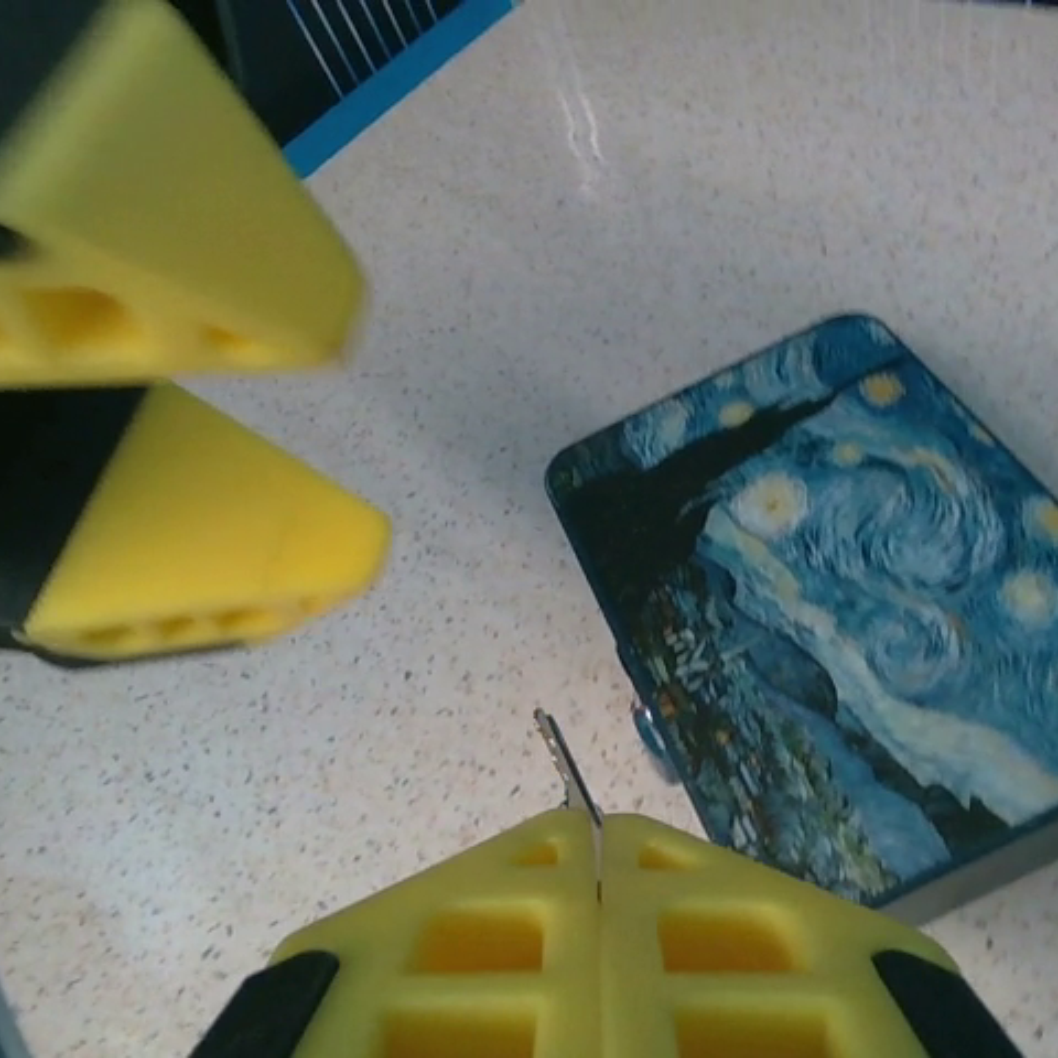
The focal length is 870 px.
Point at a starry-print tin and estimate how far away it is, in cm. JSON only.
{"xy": [915, 598], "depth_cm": 23.6}
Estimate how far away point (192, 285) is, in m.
0.09
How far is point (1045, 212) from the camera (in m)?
0.40
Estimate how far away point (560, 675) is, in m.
0.34
